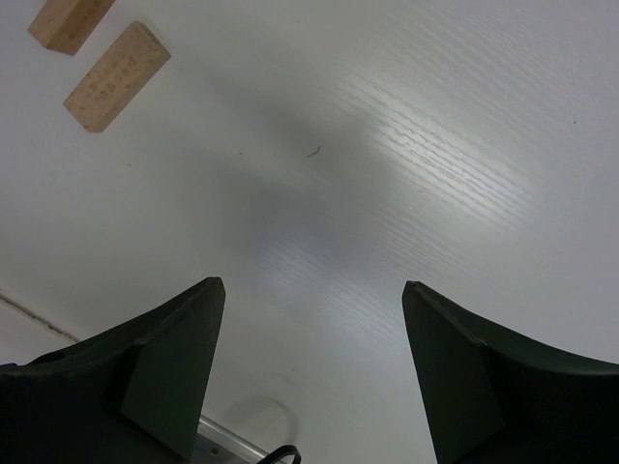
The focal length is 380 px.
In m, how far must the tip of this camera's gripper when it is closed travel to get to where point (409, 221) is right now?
0.131

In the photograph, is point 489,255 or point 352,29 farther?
point 489,255

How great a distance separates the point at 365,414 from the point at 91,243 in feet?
0.824

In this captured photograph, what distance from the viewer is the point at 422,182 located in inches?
9.83

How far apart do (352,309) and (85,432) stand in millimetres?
227

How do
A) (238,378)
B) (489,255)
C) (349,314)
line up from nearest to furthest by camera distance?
(489,255)
(349,314)
(238,378)

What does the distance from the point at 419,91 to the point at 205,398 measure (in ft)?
0.935

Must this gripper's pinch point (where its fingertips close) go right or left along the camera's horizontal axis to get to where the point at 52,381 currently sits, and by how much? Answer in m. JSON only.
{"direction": "left", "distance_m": 0.035}

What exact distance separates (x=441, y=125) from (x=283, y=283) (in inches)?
5.99

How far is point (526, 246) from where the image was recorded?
9.99 inches

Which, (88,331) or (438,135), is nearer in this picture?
(438,135)

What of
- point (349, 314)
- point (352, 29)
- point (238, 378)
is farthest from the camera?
point (238, 378)

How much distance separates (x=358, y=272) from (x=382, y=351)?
0.066 metres

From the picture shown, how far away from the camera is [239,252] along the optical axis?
0.906 feet

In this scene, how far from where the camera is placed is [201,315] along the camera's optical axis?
124mm

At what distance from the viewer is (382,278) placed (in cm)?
27.0

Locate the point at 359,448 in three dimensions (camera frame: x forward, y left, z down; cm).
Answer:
(31.3, -3.5, 17.5)

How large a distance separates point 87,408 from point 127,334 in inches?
1.12

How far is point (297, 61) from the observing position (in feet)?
0.779

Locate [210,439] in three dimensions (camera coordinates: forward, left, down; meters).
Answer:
(0.319, 0.090, 0.171)

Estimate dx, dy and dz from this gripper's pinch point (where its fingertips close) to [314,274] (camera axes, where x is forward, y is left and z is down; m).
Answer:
(0.126, -0.002, 0.005)

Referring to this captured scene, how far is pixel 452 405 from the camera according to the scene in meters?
0.097

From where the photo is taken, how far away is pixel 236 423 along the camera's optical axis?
319 mm

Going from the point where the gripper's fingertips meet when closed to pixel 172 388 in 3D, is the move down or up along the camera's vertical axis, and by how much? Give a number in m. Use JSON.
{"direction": "down", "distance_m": 0.018}

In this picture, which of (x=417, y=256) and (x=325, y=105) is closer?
(x=325, y=105)

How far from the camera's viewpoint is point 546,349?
0.082 metres

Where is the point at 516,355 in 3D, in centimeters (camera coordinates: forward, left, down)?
(7.5, -4.0, 2.4)
